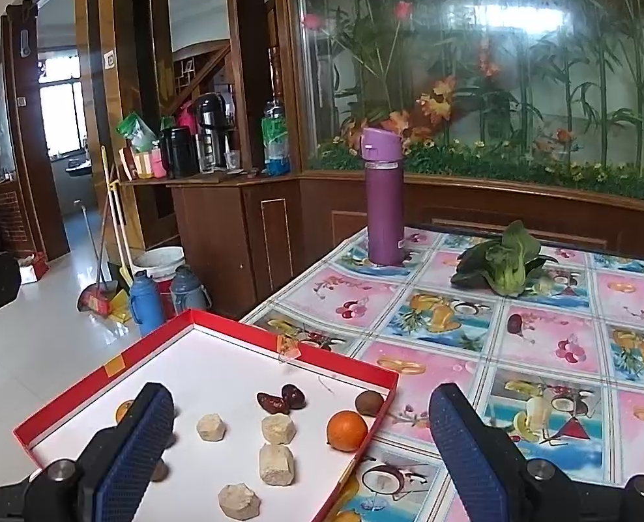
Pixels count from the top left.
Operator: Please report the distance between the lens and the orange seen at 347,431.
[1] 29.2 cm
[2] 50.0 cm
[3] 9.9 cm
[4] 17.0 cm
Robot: [1] 29.2 cm
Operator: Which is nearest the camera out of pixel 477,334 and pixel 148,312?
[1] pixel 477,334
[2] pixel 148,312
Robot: [1] pixel 477,334
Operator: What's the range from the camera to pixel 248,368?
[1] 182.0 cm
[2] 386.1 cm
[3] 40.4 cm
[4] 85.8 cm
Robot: [3] 40.4 cm
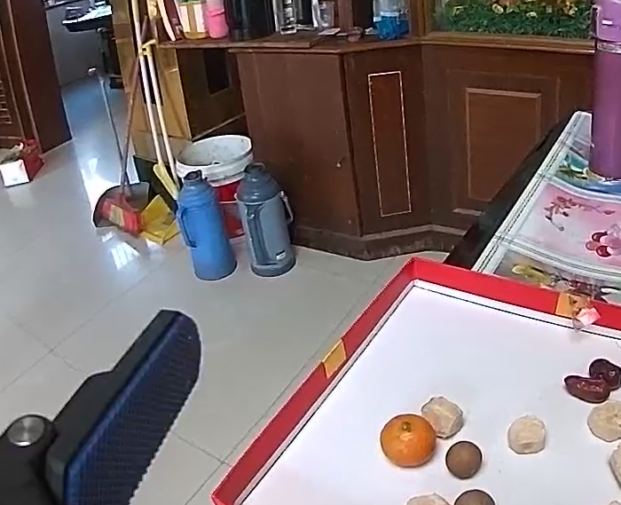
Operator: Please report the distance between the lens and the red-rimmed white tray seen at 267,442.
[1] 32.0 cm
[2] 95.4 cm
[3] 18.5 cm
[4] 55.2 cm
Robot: [1] 32.0 cm
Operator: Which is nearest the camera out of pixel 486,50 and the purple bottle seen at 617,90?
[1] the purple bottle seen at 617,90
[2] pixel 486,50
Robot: [1] the purple bottle seen at 617,90
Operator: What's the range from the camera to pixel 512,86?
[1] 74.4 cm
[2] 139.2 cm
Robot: [2] 139.2 cm
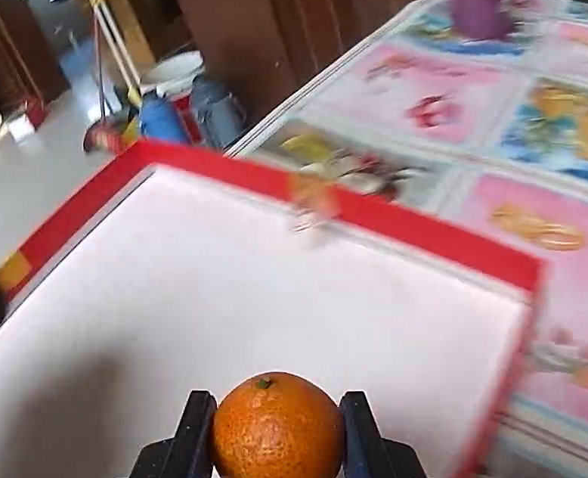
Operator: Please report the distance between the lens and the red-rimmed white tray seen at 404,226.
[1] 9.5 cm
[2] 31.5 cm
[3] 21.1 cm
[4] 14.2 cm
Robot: [3] 21.1 cm
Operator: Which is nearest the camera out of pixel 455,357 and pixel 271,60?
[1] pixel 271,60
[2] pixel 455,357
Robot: [2] pixel 455,357
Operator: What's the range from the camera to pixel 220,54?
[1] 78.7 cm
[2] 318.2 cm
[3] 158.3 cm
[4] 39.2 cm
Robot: [3] 158.3 cm
